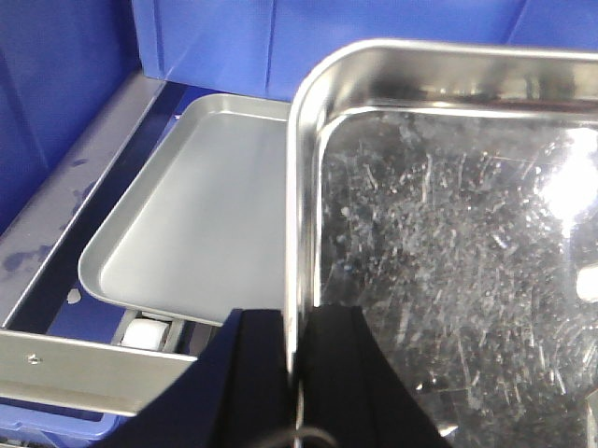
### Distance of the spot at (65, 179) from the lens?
14.7 in

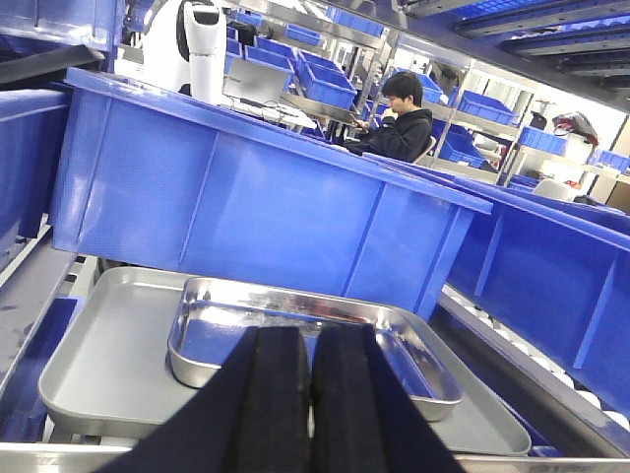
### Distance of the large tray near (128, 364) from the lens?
13.8 in

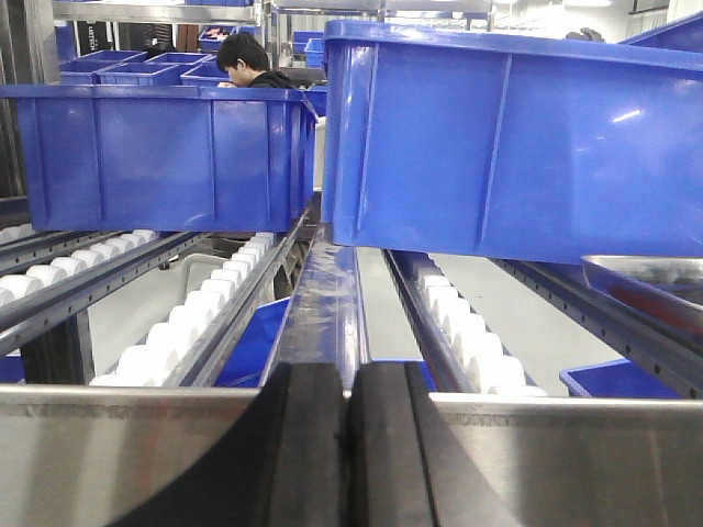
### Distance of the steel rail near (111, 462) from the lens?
6.4 in

